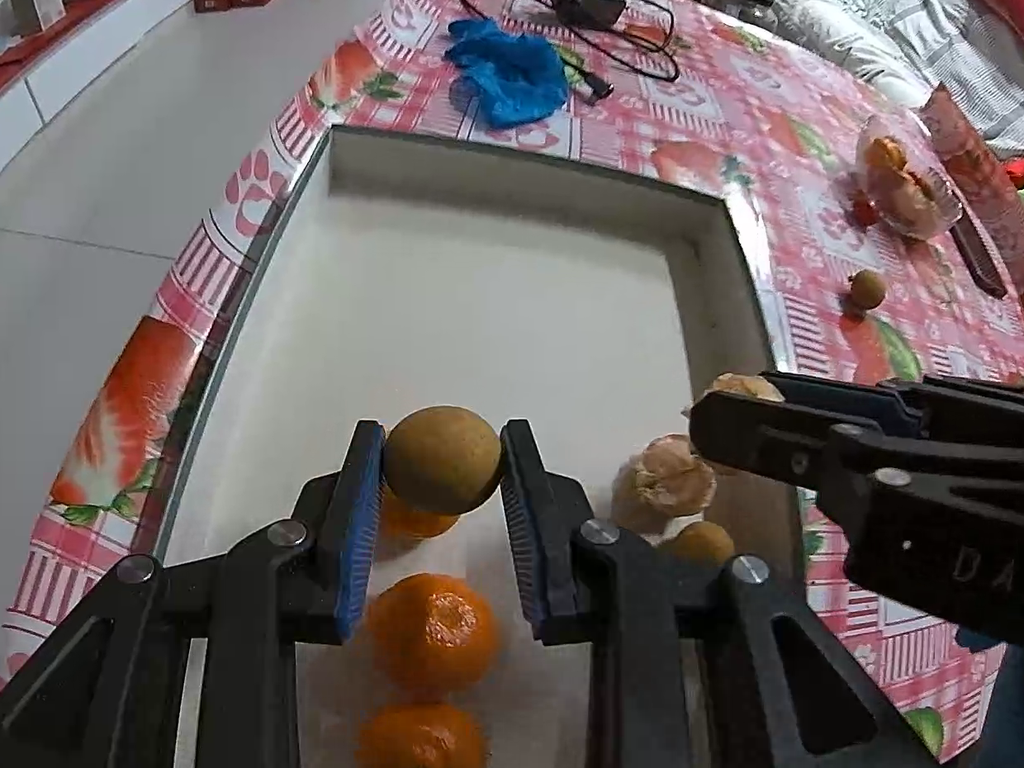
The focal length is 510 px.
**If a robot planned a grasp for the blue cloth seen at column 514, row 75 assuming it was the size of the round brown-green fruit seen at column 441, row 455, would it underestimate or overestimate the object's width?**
Underestimate.

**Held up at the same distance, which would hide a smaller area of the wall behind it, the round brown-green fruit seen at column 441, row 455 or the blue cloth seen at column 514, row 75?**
The round brown-green fruit.

